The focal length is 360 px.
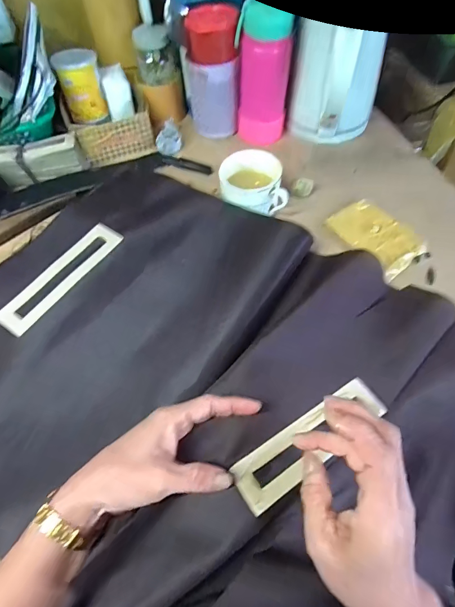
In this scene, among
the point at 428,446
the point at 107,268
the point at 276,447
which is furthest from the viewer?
the point at 107,268

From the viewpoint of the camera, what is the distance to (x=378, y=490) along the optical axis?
21.5cm

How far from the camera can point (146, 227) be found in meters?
0.47

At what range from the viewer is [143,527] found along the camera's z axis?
0.30 meters

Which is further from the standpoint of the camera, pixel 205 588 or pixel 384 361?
pixel 384 361

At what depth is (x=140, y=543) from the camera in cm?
29.2

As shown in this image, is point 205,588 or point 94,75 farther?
point 94,75

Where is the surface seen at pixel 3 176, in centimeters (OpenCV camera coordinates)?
(-35.7, -20.2, 57.2)

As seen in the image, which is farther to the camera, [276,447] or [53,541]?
[276,447]

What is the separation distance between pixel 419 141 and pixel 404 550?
0.81 m

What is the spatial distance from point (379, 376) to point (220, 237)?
250 mm

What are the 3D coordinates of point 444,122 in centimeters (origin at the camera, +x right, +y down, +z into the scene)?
(43.7, -36.5, 72.4)

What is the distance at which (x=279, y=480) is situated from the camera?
305mm

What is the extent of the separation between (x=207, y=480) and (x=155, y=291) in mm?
212

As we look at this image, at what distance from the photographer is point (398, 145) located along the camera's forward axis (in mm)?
628

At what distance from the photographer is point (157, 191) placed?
0.53 metres

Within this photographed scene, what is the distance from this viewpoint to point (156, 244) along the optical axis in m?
0.45

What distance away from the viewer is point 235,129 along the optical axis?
0.65 metres

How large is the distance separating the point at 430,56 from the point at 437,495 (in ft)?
2.65

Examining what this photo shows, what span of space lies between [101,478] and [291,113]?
0.62m

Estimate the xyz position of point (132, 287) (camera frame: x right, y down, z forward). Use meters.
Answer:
(-0.110, -0.019, 0.415)

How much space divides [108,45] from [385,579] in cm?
79.8

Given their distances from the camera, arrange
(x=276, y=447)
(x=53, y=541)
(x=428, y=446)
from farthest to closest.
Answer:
(x=428, y=446)
(x=276, y=447)
(x=53, y=541)
